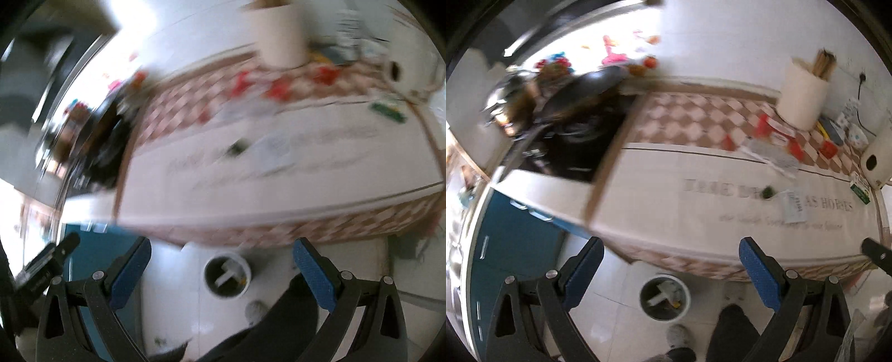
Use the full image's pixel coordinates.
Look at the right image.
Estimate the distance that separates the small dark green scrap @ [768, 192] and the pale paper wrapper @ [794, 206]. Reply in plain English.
The 3D distance between the small dark green scrap @ [768, 192] and the pale paper wrapper @ [794, 206] comes to 74 millimetres.
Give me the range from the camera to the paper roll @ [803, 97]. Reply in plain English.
The paper roll @ [803, 97] lies at roughly 332 millimetres from the camera.
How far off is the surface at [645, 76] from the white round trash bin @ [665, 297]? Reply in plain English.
The Euclidean distance from the white round trash bin @ [665, 297] to the surface at [645, 76] measures 1051 millimetres.
